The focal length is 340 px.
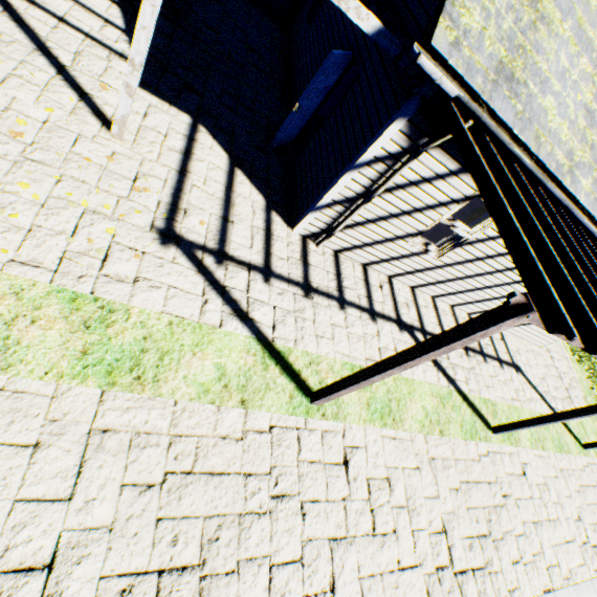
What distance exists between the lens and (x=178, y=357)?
157 inches

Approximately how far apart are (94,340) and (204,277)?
5.29 feet

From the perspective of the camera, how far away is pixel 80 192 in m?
4.23

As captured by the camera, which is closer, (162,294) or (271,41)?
(162,294)

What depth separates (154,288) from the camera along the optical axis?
13.8 ft

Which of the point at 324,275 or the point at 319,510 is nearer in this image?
the point at 319,510

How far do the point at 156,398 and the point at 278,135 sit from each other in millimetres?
5715

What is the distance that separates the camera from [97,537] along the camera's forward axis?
2.86 meters

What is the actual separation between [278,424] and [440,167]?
4.56m

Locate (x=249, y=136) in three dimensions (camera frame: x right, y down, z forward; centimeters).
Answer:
(-102, -342, 707)

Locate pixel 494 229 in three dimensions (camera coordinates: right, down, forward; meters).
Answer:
(3.83, -1.34, 6.46)

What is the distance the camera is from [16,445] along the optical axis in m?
2.83

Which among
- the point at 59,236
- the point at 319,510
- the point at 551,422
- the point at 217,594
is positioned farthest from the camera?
the point at 551,422

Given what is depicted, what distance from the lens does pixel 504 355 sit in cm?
931

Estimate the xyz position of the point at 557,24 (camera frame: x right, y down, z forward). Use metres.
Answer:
(3.57, -3.78, 4.53)

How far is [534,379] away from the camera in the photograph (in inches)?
384

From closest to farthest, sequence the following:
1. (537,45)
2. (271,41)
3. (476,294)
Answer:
1. (537,45)
2. (476,294)
3. (271,41)

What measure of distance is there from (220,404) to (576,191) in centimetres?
648

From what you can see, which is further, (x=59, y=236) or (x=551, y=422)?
(x=551, y=422)

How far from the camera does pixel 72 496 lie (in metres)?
2.89

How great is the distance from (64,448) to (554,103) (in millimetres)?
7364

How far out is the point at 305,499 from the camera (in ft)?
13.3

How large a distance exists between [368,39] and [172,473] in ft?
24.6
